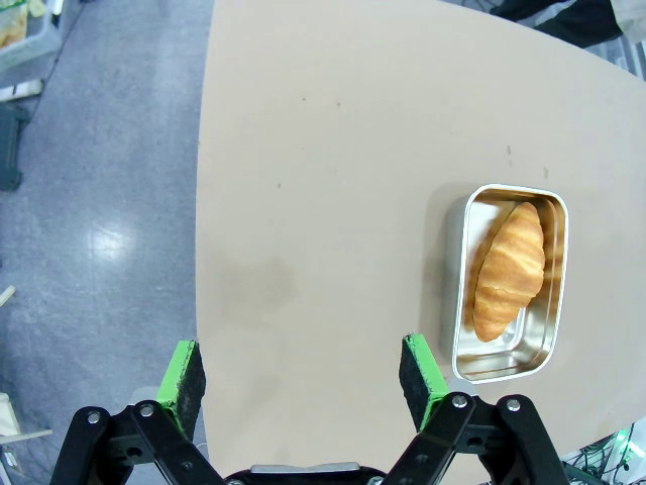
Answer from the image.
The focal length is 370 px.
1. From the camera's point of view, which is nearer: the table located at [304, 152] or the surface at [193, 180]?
the table located at [304, 152]
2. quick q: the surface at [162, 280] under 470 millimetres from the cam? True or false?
false
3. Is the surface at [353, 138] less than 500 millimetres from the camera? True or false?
true
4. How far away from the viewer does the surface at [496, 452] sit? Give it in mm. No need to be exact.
89 millimetres
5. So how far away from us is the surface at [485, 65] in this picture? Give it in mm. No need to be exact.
333 millimetres
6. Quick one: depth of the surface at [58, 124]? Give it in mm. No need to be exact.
1069 millimetres
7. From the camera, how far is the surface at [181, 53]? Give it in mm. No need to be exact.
1087 millimetres
